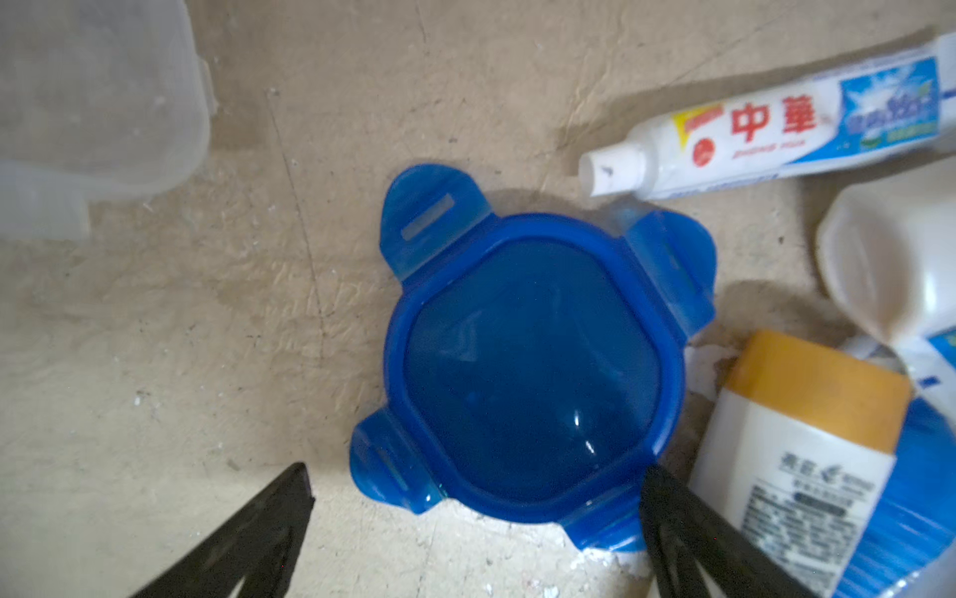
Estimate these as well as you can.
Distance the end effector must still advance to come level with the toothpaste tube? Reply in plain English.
3.0 centimetres.
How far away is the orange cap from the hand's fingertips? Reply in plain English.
About 8.6 centimetres.
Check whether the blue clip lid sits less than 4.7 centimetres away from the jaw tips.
Yes.
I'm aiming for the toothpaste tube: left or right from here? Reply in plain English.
The toothpaste tube? right.
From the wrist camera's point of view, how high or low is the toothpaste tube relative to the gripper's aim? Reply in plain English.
8.4 centimetres up relative to the gripper axis.
